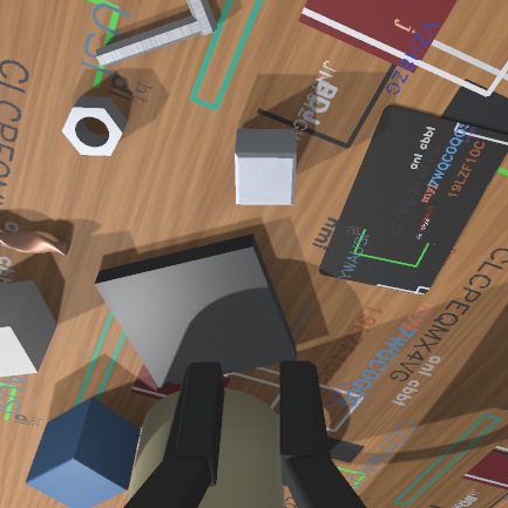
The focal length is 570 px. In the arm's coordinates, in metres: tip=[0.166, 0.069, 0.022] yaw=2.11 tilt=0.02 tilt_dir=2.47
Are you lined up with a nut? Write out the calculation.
Nut: pixel (88, 137)
Going straight down, the gripper lands at: (256, 180)
Error right in the picture ≈ -0.063 m
Error up in the picture ≈ 0.024 m
Picture right, in the arm's axes = (cos(yaw), sin(yaw)) = (cos(2.11), sin(2.11)) = (-0.513, 0.858)
Picture up, in the arm's axes = (-sin(yaw), cos(yaw)) = (-0.858, -0.513)
Move = error right · picture right + error up · picture up = -0.063 · (-0.513, 0.858) + 0.024 · (-0.858, -0.513) = (0.012, -0.066) m
Goal = tip + move = (0.166, 0.069) + (0.012, -0.066) = (0.178, 0.003) m
Distance to move = √(0.012² + (-0.066)²) = 0.067 m
Lined up (within 0.02 m)? 0.067 ≥ 0.02, so no
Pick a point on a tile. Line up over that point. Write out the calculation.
Tile: pixel (200, 310)
Going straight down, the gripper lands at: (256, 180)
Error right in the picture ≈ -0.029 m
Error up in the picture ≈ -0.063 m
Picture right, in the arm's axes = (cos(yaw), sin(yaw)) = (cos(2.11), sin(2.11)) = (-0.513, 0.858)
Picture up, in the arm's axes = (-sin(yaw), cos(yaw)) = (-0.858, -0.513)
Move = error right · picture right + error up · picture up = -0.029 · (-0.513, 0.858) + (-0.063) · (-0.858, -0.513) = (0.069, 0.007) m
Goal = tip + move = (0.166, 0.069) + (0.069, 0.007) = (0.235, 0.076) m
Distance to move = √(0.069² + 0.007²) = 0.069 m
Lined up before the move (within 0.02 m)? 0.069 ≥ 0.02, so no
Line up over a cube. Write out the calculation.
Cube: pixel (2, 330)
Going straight down, the gripper lands at: (256, 180)
Error right in the picture ≈ -0.109 m
Error up in the picture ≈ -0.052 m
Picture right, in the arm's axes = (cos(yaw), sin(yaw)) = (cos(2.11), sin(2.11)) = (-0.513, 0.858)
Picture up, in the arm's axes = (-sin(yaw), cos(yaw)) = (-0.858, -0.513)
Move = error right · picture right + error up · picture up = -0.109 · (-0.513, 0.858) + (-0.052) · (-0.858, -0.513) = (0.101, -0.067) m
Goal = tip + move = (0.166, 0.069) + (0.101, -0.067) = (0.267, 0.002) m
Distance to move = √(0.101² + (-0.067)²) = 0.121 m
Lined up before the move (within 0.02 m)? 0.121 ≥ 0.02, so no
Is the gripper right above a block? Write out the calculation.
Block: pixel (265, 167)
Going straight down, the gripper lands at: (256, 180)
Error right in the picture ≈ 0.004 m
Error up in the picture ≈ 0.019 m
Picture right, in the arm's axes = (cos(yaw), sin(yaw)) = (cos(2.11), sin(2.11)) = (-0.513, 0.858)
Picture up, in the arm's axes = (-sin(yaw), cos(yaw)) = (-0.858, -0.513)
Move = error right · picture right + error up · picture up = 0.004 · (-0.513, 0.858) + 0.019 · (-0.858, -0.513) = (-0.018, -0.006) m
Goal = tip + move = (0.166, 0.069) + (-0.018, -0.006) = (0.148, 0.063) m
Distance to move = √((-0.018)² + (-0.006)²) = 0.019 m
Lined up (within 0.02 m)? 0.019 < 0.02, so yes
